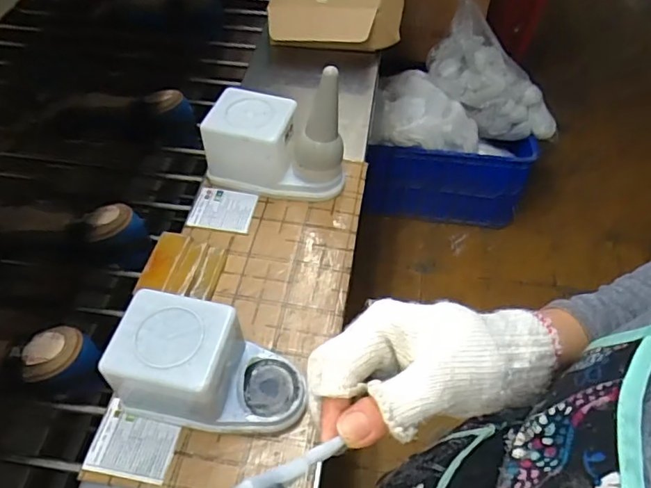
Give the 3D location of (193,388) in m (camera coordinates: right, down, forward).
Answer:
(-0.121, 0.133, 0.485)

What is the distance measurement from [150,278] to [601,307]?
1.624 feet

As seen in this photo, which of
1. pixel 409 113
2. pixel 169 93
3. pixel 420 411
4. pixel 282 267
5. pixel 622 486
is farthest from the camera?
pixel 409 113

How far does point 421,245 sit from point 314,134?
3.499 ft

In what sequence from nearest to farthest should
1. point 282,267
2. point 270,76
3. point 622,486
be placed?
point 622,486
point 282,267
point 270,76

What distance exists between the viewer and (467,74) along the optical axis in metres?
1.536

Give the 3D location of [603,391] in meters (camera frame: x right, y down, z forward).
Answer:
(0.115, 0.061, 0.219)

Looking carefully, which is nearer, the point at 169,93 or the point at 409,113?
the point at 169,93

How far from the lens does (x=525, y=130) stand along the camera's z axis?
63.47 inches

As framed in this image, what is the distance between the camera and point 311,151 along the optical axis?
71.6cm

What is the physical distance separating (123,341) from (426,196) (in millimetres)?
1330

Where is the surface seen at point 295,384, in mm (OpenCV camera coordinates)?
(-32, 150, 564)

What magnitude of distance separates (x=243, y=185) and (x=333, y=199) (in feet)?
0.432

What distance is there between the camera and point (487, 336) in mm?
282

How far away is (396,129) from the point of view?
1522 mm

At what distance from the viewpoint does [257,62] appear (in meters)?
1.070

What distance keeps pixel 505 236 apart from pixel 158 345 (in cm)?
150.8

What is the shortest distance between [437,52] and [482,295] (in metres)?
0.778

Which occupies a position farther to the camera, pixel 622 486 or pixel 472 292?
pixel 472 292

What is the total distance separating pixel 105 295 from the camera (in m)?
1.046

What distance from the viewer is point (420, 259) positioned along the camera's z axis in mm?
1674

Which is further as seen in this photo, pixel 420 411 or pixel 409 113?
pixel 409 113

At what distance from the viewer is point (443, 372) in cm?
26.4
